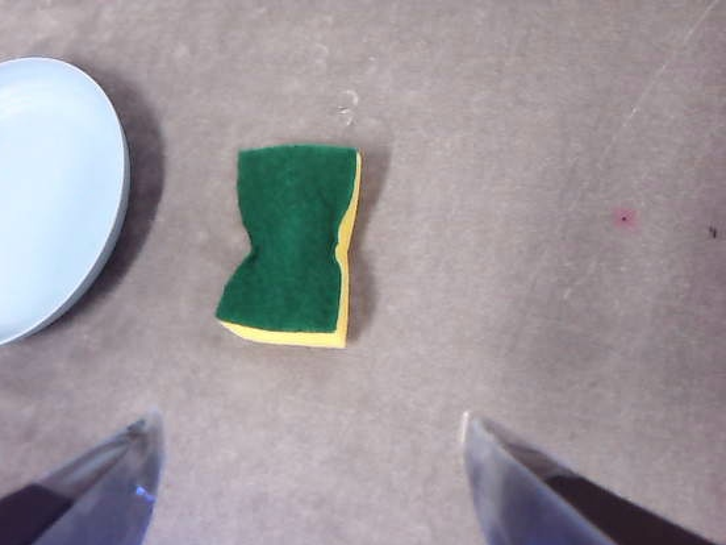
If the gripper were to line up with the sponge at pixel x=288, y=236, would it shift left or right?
My answer: left.

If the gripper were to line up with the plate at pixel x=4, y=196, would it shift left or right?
My answer: left.

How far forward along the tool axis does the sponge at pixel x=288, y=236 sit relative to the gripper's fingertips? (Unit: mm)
Around 183 mm forward.

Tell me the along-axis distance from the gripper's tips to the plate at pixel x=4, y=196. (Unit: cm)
29.4 cm in the pointing direction.

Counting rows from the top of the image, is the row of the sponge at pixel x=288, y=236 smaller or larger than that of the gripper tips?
The row number is smaller for the sponge at pixel x=288, y=236.

